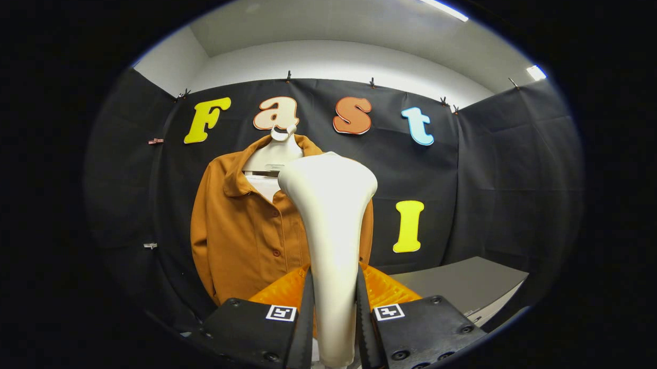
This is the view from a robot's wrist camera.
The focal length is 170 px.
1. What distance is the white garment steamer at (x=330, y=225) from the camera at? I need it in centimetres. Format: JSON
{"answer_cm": 11.4}
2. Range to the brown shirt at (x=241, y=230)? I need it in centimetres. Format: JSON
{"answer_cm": 32.5}
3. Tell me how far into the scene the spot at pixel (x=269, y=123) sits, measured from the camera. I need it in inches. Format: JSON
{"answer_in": 29.4}
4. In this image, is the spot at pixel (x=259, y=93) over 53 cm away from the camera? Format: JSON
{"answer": true}
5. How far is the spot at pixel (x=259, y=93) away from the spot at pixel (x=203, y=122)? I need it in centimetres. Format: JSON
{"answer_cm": 35.2}
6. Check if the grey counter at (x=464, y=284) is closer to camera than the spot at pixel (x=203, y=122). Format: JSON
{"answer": true}
